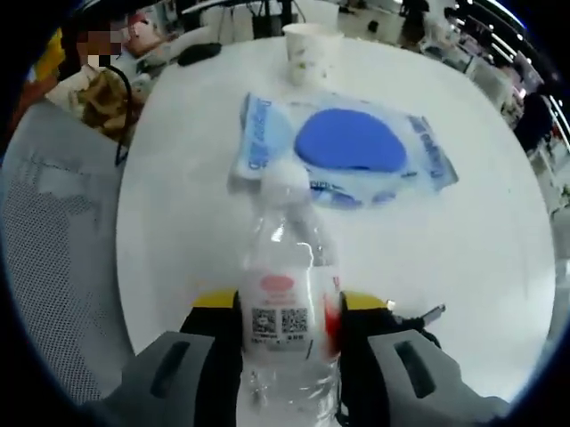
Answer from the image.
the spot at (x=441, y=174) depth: 14.5cm
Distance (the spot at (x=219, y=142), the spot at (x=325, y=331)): 18.4cm
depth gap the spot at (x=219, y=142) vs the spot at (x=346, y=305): 9.1cm
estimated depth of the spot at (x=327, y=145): 16.3cm
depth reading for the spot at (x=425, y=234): 14.0cm
